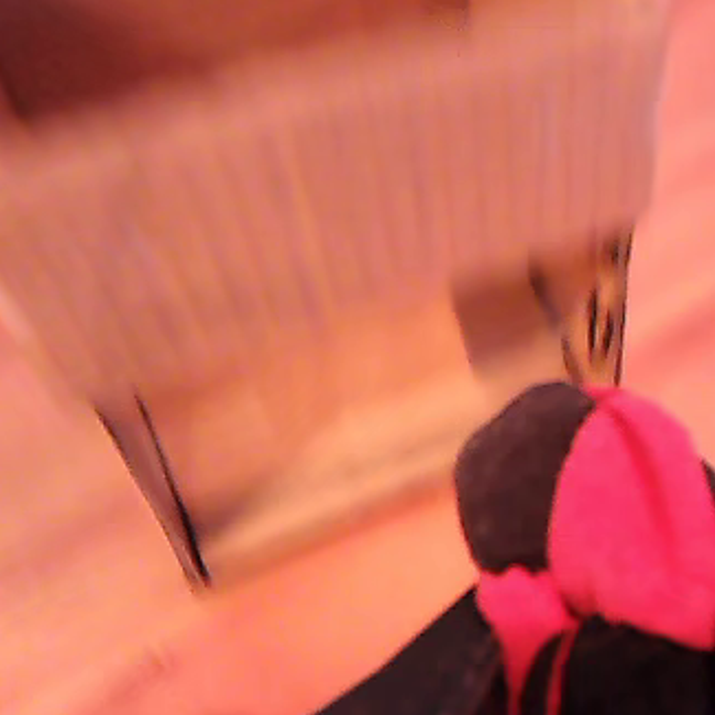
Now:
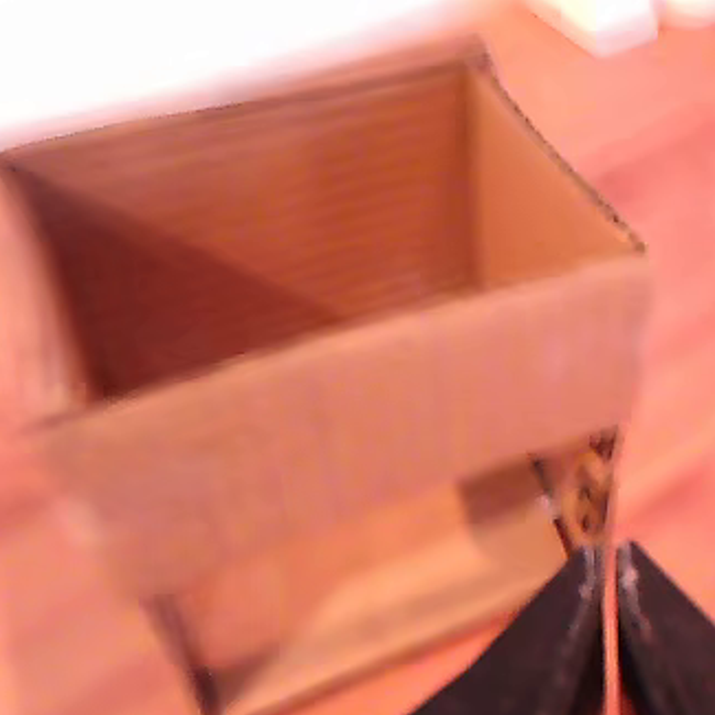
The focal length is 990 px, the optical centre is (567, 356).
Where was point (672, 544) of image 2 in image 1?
[686, 378]
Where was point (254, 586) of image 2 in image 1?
[239, 416]
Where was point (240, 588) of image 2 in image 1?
[225, 418]
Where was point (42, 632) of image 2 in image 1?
[19, 461]
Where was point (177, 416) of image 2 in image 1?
[105, 177]
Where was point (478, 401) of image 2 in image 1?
[463, 187]
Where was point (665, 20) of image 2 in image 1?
out of view
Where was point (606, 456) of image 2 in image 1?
[614, 274]
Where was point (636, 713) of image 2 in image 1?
on the gripper
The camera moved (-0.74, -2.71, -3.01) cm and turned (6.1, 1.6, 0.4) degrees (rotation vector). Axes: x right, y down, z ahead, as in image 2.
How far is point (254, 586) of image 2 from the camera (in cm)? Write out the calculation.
In image 1: (239, 416)
Lens distortion: small
Corrected for the turn = (239, 416) rotated by (-6.1, -1.6, -0.4) degrees = (205, 526)
Parallax in y = 526 − 586 = -60 px
Pixels from centre = 526 − 356 = 170 px
Depth = (focal length × move down − pixels from centre × move ahead) ÷ parallax = (990 × (-2.71) − 170 × (-3.01)) ÷ (-60) = (-2682.9 − (-511.7)) ÷ (-60) = -2171.2 ÷ (-60) = 36.2 cm
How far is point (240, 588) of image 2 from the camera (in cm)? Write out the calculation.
In image 1: (225, 418)
Lens distortion: small
Corrected for the turn = (225, 418) rotated by (-6.1, -1.6, -0.4) degrees = (190, 529)
Parallax in y = 529 − 588 = -59 px
Pixels from centre = 529 − 356 = 173 px
Depth = (focal length × move down − pixels from centre × move ahead) ÷ parallax = (990 × (-2.71) − 173 × (-3.01)) ÷ (-59) = (-2682.9 − (-520.73)) ÷ (-59) = -2162.17 ÷ (-59) = 36.6 cm
